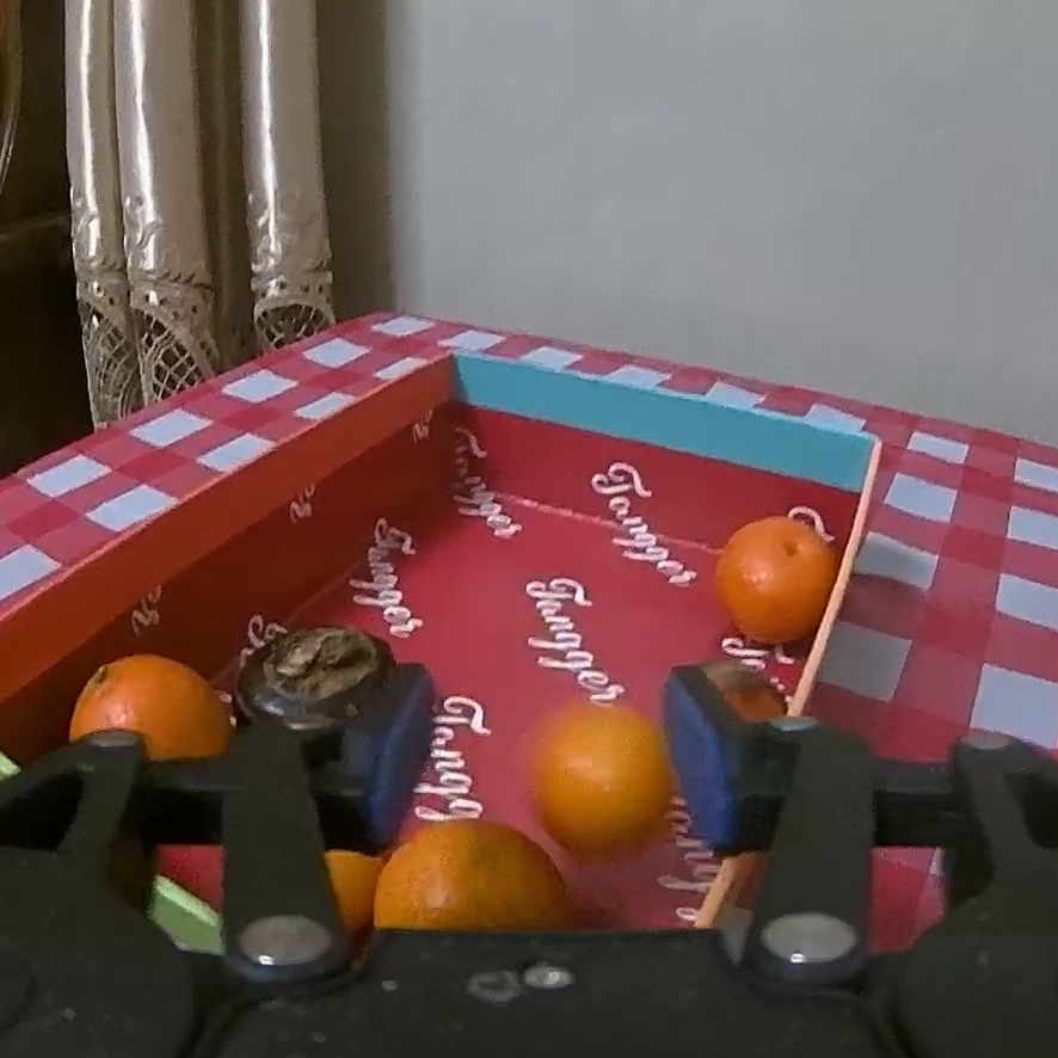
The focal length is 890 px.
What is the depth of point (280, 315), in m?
0.606
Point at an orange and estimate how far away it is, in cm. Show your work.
Location: (775, 579)
Edges: (749, 639), (797, 522)
Apparent size = sqrt((797 - 749)^2 + (639 - 522)^2) = 126 px
Physical size ≈ 3.9 cm
Depth = focal length * physical size / apparent size = 890 * 3.9 / 126 = 27.5 cm
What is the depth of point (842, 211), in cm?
47.7
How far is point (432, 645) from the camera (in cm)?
26.9
